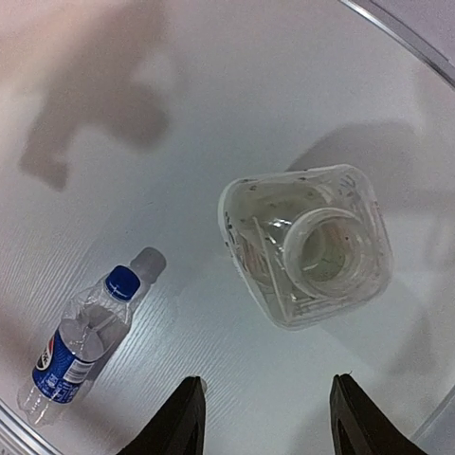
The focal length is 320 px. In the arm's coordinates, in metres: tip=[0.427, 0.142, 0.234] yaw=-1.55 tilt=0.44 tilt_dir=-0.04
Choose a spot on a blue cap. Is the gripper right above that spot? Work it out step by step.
Blue cap: at (121, 282)
Going straight down, the gripper lands at: (258, 280)
Error right in the picture ≈ -0.127 m
Error up in the picture ≈ 0.006 m
Picture right, in the arm's axes = (cos(yaw), sin(yaw)) = (cos(-1.55), sin(-1.55)) = (0.021, -1.000)
Picture up, in the arm's axes = (-sin(yaw), cos(yaw)) = (1.000, 0.021)
Move = error right × picture right + error up × picture up = -0.127 × (0.021, -1.000) + 0.006 × (1.000, 0.021) = (0.003, 0.127) m
Target = tip + move = (0.427, 0.142) + (0.003, 0.127) = (0.430, 0.269) m
Length of the move = √(0.003² + 0.127²) = 0.127 m
Lined up (within 0.02 m)? 0.127 ≥ 0.02, so no
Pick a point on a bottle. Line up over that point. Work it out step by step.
Bottle: at (96, 319)
Going straight down, the gripper lands at: (258, 280)
Error right in the picture ≈ -0.181 m
Error up in the picture ≈ -0.045 m
Picture right, in the arm's axes = (cos(yaw), sin(yaw)) = (cos(-1.55), sin(-1.55)) = (0.021, -1.000)
Picture up, in the arm's axes = (-sin(yaw), cos(yaw)) = (1.000, 0.021)
Move = error right × picture right + error up × picture up = -0.181 × (0.021, -1.000) + (-0.045) × (1.000, 0.021) = (-0.049, 0.180) m
Target = tip + move = (0.427, 0.142) + (-0.049, 0.180) = (0.378, 0.322) m
Length of the move = √((-0.049)² + 0.180²) = 0.187 m
Lined up already (within 0.02 m)? 0.187 ≥ 0.02, so no
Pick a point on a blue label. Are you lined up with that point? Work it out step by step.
Blue label: at (60, 373)
Going straight down, the gripper lands at: (258, 280)
Error right in the picture ≈ -0.202 m
Error up in the picture ≈ -0.090 m
Picture right, in the arm's axes = (cos(yaw), sin(yaw)) = (cos(-1.55), sin(-1.55)) = (0.021, -1.000)
Picture up, in the arm's axes = (-sin(yaw), cos(yaw)) = (1.000, 0.021)
Move = error right × picture right + error up × picture up = -0.202 × (0.021, -1.000) + (-0.090) × (1.000, 0.021) = (-0.094, 0.200) m
Target = tip + move = (0.427, 0.142) + (-0.094, 0.200) = (0.333, 0.342) m
Length of the move = √((-0.094)² + 0.200²) = 0.221 m
Lined up (within 0.02 m)? 0.221 ≥ 0.02, so no
